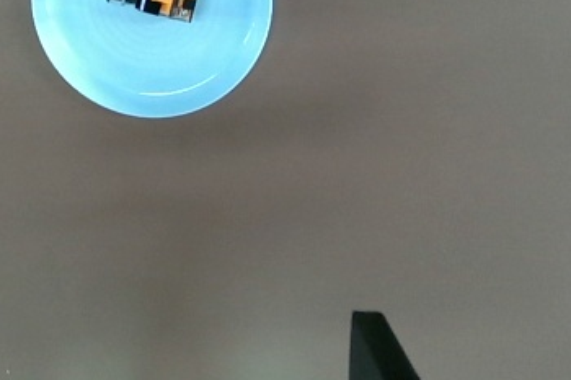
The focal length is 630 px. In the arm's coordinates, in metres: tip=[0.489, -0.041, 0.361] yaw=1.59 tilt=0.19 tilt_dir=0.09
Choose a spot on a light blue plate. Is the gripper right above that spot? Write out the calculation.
Light blue plate: at (137, 62)
Going straight down, the gripper lands at: (188, 35)
Offset right in the picture ≈ -0.041 m
Offset up in the picture ≈ -0.022 m
Picture right, in the arm's axes = (cos(yaw), sin(yaw)) = (cos(1.59), sin(1.59)) = (-0.019, 1.000)
Picture up, in the arm's axes = (-sin(yaw), cos(yaw)) = (-1.000, -0.019)
Move = offset right × picture right + offset up × picture up = -0.041 × (-0.019, 1.000) + (-0.022) × (-1.000, -0.019) = (0.023, -0.041) m
New position = tip + move = (0.489, -0.041) + (0.023, -0.041) = (0.512, -0.082) m
Length of the move = √(0.023² + (-0.041)²) = 0.047 m
Lined up (within 0.02 m)? 0.047 ≥ 0.02, so no
